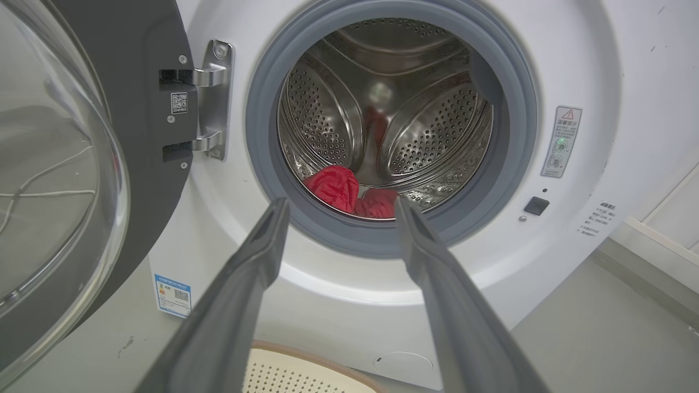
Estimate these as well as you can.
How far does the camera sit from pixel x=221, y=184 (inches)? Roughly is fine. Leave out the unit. 15
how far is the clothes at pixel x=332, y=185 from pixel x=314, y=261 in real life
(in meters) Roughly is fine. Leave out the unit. 0.14
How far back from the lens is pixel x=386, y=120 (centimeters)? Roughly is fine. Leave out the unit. 70
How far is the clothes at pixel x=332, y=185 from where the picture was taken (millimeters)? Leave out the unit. 508
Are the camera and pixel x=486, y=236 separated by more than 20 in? no
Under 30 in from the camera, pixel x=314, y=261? yes
